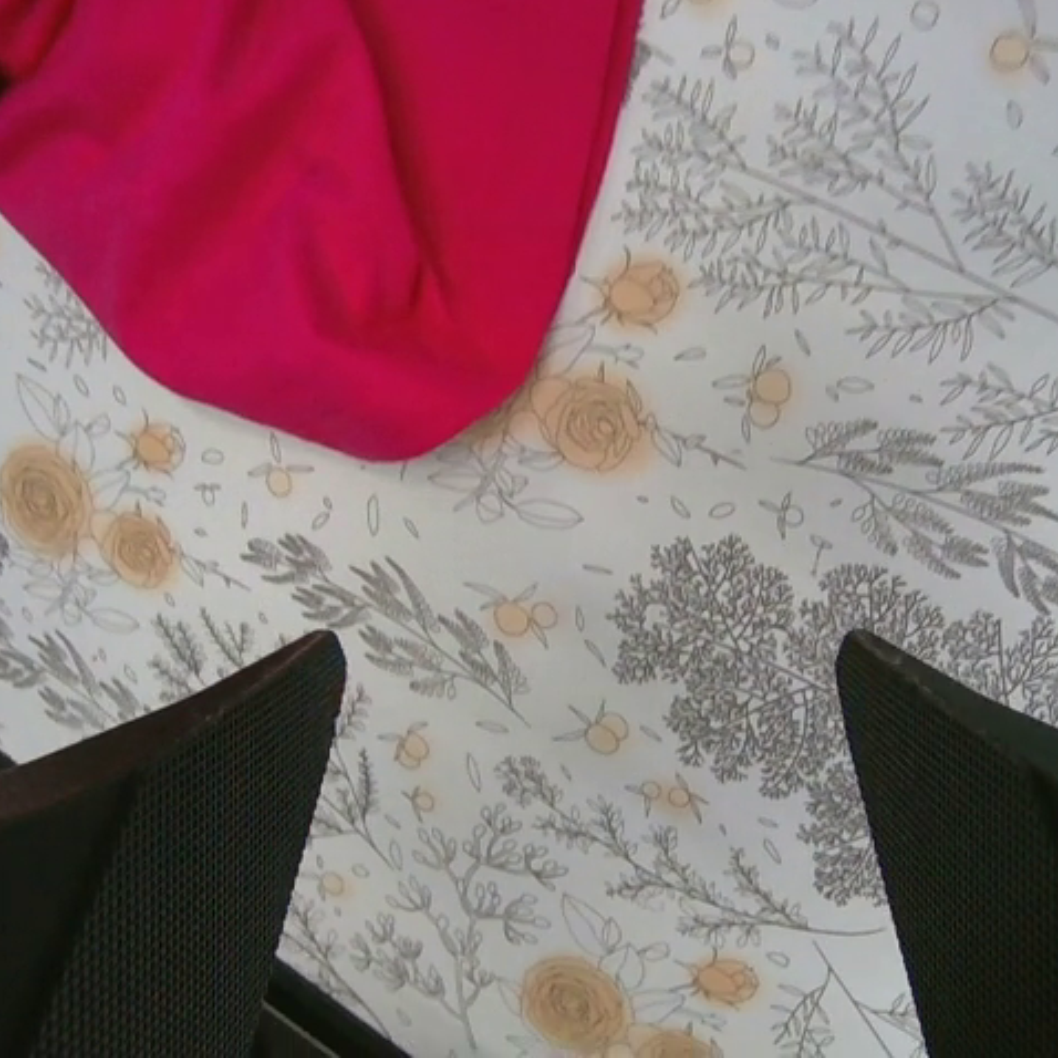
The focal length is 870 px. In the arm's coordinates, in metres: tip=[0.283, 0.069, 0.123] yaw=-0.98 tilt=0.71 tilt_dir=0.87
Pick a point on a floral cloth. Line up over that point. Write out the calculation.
Floral cloth: pixel (921, 359)
Spot straight below the gripper: (682, 531)
Error right in the picture ≈ 0.064 m
Error up in the picture ≈ 0.050 m
Picture right, in the arm's axes = (cos(yaw), sin(yaw)) = (cos(-0.98), sin(-0.98)) = (0.557, -0.830)
Picture up, in the arm's axes = (-sin(yaw), cos(yaw)) = (0.830, 0.557)
Move = error right × picture right + error up × picture up = 0.064 × (0.557, -0.830) + 0.050 × (0.830, 0.557) = (0.077, -0.025) m
New position = tip + move = (0.283, 0.069) + (0.077, -0.025) = (0.360, 0.044) m
Distance to move = √(0.077² + (-0.025)²) = 0.081 m
Lined up to begin with (within 0.02 m)? 0.081 ≥ 0.02, so no
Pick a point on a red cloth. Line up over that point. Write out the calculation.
Red cloth: pixel (317, 200)
Spot straight below the gripper: (682, 531)
Error right in the picture ≈ -0.097 m
Error up in the picture ≈ 0.093 m
Picture right, in the arm's axes = (cos(yaw), sin(yaw)) = (cos(-0.98), sin(-0.98)) = (0.557, -0.830)
Picture up, in the arm's axes = (-sin(yaw), cos(yaw)) = (0.830, 0.557)
Move = error right × picture right + error up × picture up = -0.097 × (0.557, -0.830) + 0.093 × (0.830, 0.557) = (0.023, 0.132) m
New position = tip + move = (0.283, 0.069) + (0.023, 0.132) = (0.306, 0.201) m
Distance to move = √(0.023² + 0.132²) = 0.134 m
Lined up to begin with (within 0.02 m)? 0.134 ≥ 0.02, so no
